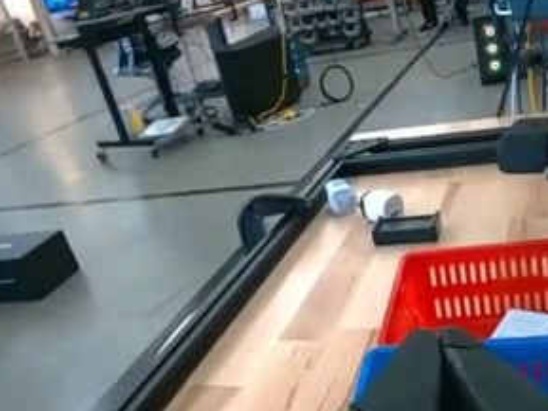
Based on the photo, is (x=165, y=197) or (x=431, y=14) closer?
(x=165, y=197)

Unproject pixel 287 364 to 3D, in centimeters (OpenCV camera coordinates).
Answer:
(1.0, 11.5, 44.1)

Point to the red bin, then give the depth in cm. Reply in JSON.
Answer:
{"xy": [528, 285], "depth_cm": 39.0}

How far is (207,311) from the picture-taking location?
512 mm

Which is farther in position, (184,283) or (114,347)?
(184,283)

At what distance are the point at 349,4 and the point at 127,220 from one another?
8.234ft

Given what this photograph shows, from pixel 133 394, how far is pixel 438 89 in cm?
373.1

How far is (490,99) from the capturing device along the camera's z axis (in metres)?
3.439

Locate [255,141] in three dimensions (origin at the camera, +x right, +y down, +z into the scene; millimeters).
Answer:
(-99, -394, 3901)

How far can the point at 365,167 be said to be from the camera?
0.760m

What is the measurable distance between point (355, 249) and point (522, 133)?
0.214 meters

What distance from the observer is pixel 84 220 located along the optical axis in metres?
3.367

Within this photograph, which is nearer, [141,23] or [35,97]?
[141,23]

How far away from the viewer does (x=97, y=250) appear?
293.6cm

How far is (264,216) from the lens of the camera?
668mm

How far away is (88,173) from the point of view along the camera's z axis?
4176 mm

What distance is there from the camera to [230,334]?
1.649 ft

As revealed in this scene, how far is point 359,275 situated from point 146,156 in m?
3.762
